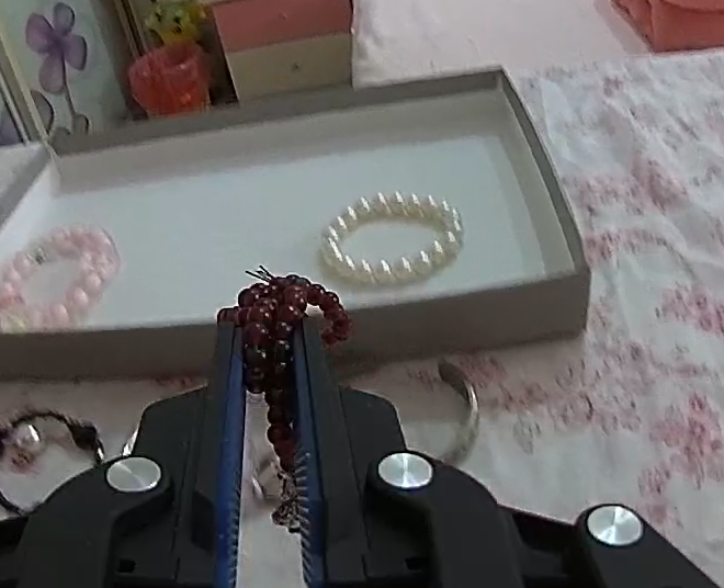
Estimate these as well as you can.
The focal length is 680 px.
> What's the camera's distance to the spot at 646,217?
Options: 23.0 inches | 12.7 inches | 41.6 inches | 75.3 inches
12.7 inches
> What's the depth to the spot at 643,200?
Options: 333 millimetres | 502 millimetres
333 millimetres
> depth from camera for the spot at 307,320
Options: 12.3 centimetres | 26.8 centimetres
12.3 centimetres
